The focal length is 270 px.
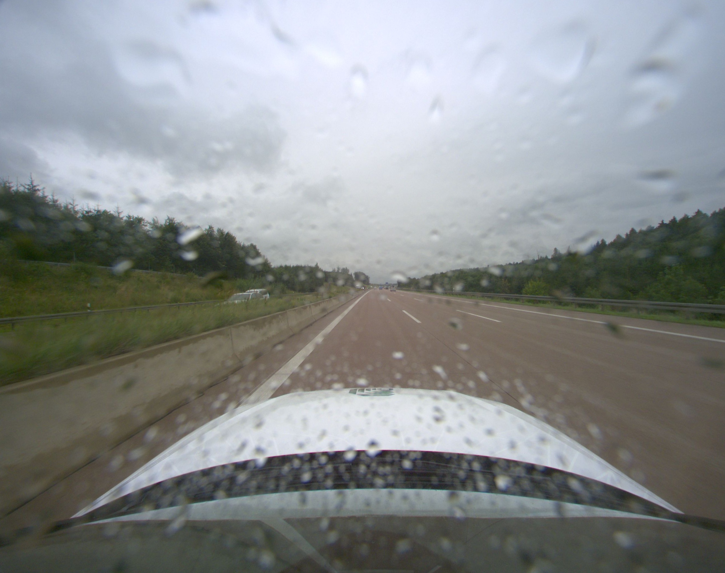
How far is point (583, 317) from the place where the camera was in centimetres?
1283

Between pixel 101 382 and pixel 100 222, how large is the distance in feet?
185

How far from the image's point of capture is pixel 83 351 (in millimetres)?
2743

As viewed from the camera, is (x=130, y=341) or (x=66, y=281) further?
(x=66, y=281)

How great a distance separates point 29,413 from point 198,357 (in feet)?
6.77

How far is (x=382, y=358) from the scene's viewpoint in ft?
18.9

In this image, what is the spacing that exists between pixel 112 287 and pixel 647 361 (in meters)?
42.8

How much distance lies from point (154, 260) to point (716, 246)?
145 metres

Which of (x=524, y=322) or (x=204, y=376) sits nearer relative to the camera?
(x=204, y=376)

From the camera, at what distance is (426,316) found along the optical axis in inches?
553

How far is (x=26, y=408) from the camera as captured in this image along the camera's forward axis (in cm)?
213

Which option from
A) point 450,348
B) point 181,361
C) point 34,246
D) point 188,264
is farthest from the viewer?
point 188,264

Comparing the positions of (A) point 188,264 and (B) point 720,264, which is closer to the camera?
(A) point 188,264

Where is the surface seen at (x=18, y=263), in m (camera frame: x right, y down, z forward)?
(-30.37, -1.79, 23.60)

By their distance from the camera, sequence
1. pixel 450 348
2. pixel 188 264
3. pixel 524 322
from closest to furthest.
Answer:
pixel 450 348 < pixel 524 322 < pixel 188 264

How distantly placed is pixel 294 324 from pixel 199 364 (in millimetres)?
5160

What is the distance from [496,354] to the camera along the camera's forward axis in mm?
5981

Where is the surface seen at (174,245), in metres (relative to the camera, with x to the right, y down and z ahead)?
(-39.40, -7.95, 55.21)

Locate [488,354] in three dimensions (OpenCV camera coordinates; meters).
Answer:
(2.69, 1.53, 6.03)

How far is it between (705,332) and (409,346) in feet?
31.9

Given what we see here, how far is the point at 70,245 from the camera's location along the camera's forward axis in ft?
125

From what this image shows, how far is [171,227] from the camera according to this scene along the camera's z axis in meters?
54.4

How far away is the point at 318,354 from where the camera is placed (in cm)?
619
